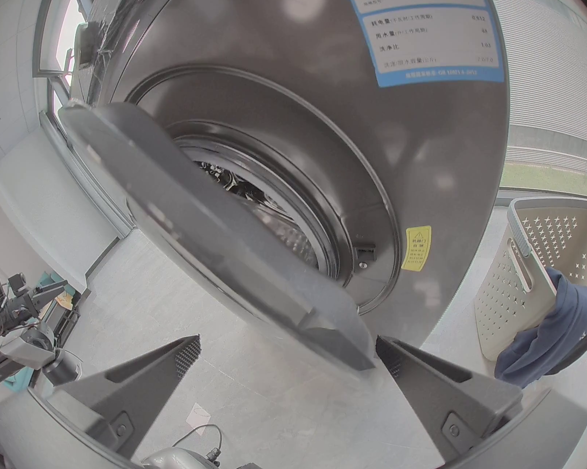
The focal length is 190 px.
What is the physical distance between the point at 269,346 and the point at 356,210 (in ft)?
2.029

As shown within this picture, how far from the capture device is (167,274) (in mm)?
1186

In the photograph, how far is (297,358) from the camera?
0.533 m

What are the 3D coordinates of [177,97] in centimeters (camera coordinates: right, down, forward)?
(-9.5, -11.6, 12.1)

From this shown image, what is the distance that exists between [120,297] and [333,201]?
1.967 metres

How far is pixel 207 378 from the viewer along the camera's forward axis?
555mm

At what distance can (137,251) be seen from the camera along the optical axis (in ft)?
5.901

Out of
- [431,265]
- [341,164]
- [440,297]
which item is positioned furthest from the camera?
[440,297]

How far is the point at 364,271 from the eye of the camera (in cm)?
20.1

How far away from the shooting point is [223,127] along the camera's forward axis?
0.136m

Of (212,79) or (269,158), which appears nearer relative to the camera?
(212,79)

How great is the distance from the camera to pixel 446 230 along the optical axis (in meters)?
0.118

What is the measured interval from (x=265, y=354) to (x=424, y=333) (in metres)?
0.517

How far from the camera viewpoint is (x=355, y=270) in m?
0.208

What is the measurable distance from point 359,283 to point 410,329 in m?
0.136

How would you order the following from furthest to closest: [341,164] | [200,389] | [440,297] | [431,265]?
[200,389]
[440,297]
[431,265]
[341,164]

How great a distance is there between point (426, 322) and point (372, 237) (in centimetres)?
17.7

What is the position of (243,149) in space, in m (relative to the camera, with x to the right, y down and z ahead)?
(-0.041, -0.072, 0.149)

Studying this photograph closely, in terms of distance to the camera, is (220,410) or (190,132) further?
(220,410)

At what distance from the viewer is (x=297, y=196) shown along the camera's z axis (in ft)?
0.541

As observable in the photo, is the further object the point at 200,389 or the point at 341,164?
the point at 200,389

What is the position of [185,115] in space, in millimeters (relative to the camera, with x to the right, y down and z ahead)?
(-93, -107, 136)
